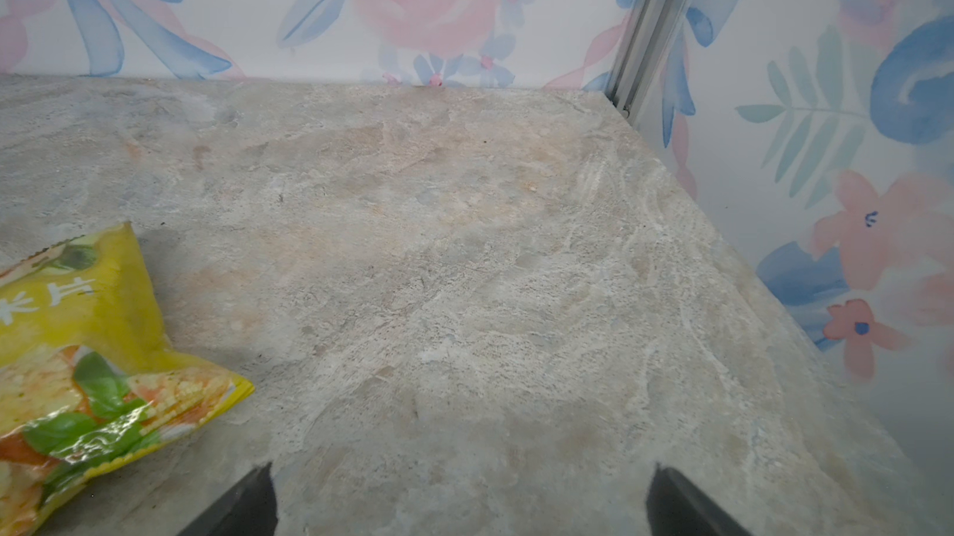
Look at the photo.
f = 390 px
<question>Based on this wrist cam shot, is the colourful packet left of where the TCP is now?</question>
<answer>yes</answer>
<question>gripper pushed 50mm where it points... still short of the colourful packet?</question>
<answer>no</answer>
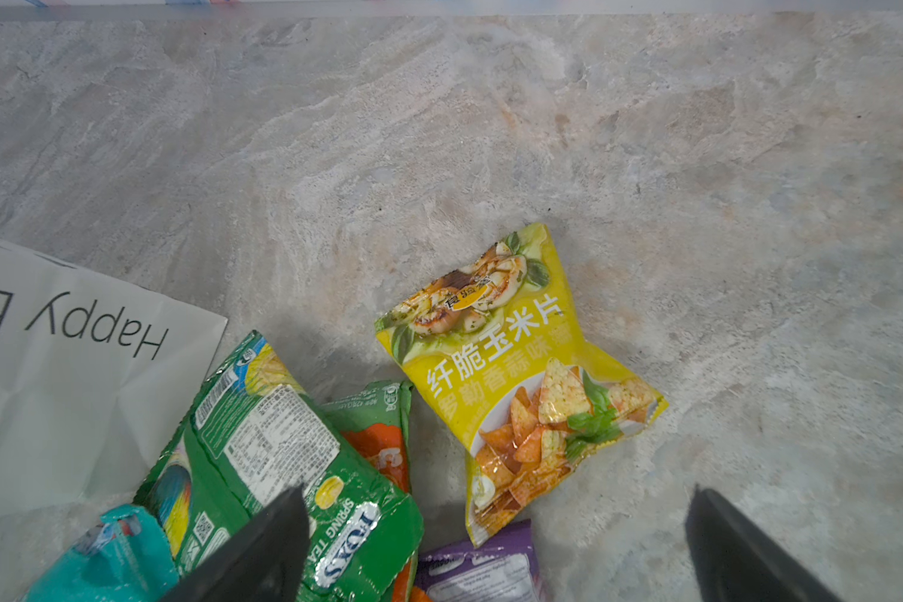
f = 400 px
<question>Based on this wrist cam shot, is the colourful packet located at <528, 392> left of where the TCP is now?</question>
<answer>no</answer>
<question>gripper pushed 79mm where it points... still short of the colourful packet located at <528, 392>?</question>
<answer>yes</answer>
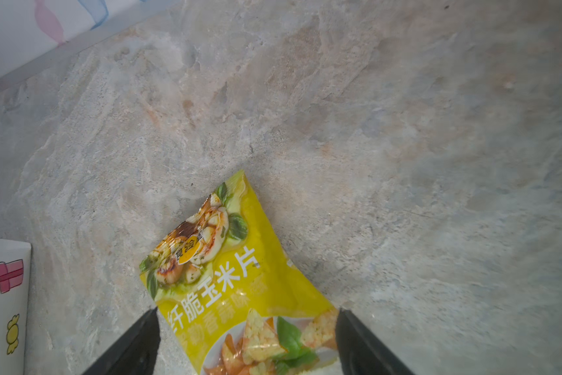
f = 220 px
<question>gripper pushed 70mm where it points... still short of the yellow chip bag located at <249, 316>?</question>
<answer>no</answer>
